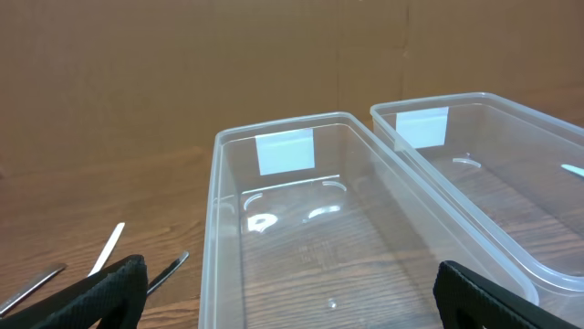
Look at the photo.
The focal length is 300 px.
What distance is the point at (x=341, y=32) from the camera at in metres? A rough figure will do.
0.55

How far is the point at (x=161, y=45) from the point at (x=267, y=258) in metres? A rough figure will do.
0.40

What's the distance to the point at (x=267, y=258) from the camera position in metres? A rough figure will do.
0.32

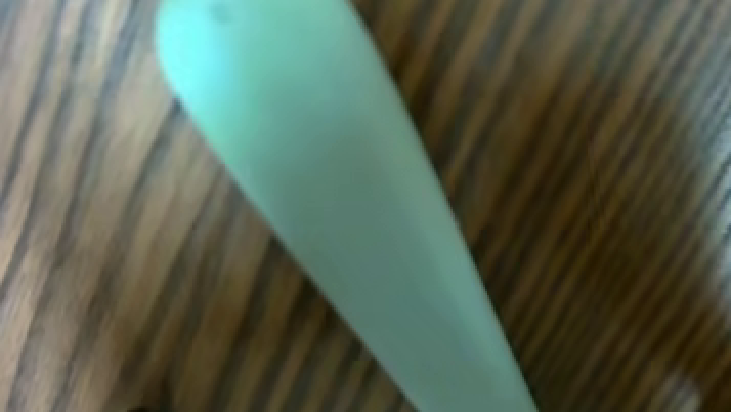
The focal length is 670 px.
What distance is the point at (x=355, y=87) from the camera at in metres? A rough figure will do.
0.08

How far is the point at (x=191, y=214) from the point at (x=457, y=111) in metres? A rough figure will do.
0.04

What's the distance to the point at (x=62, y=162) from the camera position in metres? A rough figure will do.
0.09

